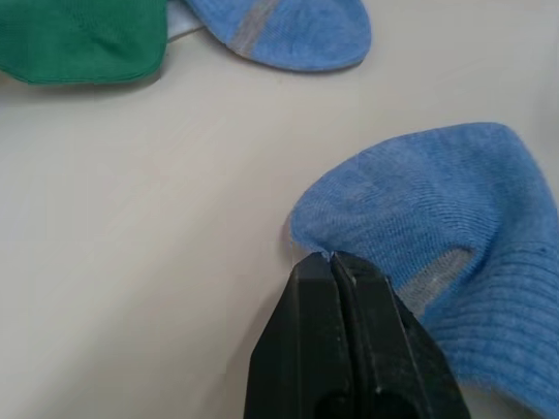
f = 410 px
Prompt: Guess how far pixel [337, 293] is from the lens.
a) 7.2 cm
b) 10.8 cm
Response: a)

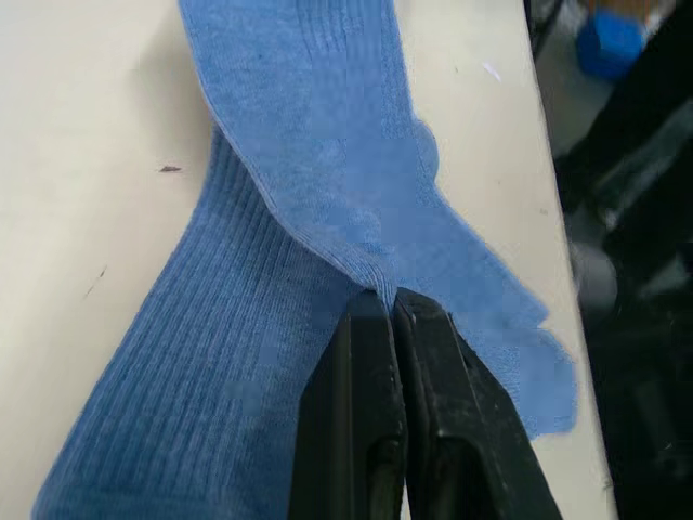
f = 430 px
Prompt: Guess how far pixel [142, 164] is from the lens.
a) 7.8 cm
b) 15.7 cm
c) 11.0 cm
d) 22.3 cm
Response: b)

